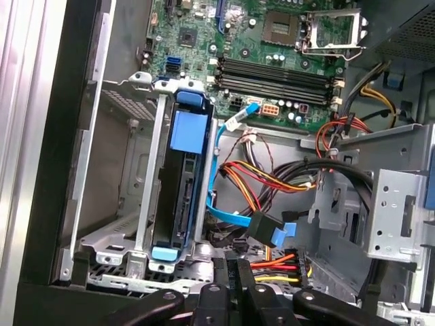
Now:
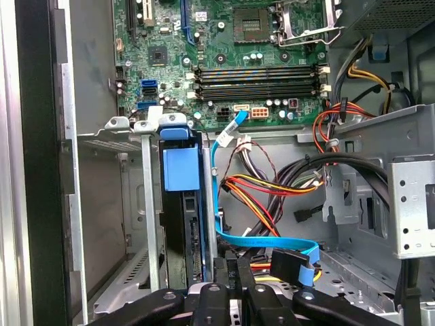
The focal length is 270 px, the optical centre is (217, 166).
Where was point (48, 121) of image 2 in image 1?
[81, 60]
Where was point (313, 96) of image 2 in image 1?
[324, 106]
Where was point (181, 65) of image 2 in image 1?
[207, 50]
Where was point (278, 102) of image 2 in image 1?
[289, 104]
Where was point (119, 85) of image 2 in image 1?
[145, 55]
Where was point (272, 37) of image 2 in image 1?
[297, 43]
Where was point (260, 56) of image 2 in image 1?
[282, 58]
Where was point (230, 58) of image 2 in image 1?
[254, 54]
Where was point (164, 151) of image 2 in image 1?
[177, 112]
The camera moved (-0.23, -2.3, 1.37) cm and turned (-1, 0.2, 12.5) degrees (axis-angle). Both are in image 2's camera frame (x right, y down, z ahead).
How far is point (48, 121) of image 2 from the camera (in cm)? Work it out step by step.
In image 1: (81, 60)
Lens distortion: small
Without the rotation = (81, 60) rotated by (1, -0.2, -12.5) degrees = (59, 87)
Shift in y = 87 - 121 = -34 px
Pixels from centre = 87 - 166 = -79 px
Depth = (focal length × move down - pixels from centre × move ahead) / shift = (270 × (-2.3) - (-79) × 1.37) / (-34) = (-621 - (-108.23)) / (-34) = -512.77 / (-34) = 15.1 cm
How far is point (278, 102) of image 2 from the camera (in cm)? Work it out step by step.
In image 1: (289, 104)
Lens distortion: small
Without the rotation = (289, 104) rotated by (1, -0.2, -12.5) degrees = (273, 85)
Shift in y = 85 - 102 = -17 px
Pixels from centre = 85 - 166 = -81 px
Depth = (focal length × move down - pixels from centre × move ahead) / shift = (270 × (-2.3) - (-81) × 1.37) / (-17) = (-621 - (-110.97)) / (-17) = -510.03 / (-17) = 30.0 cm
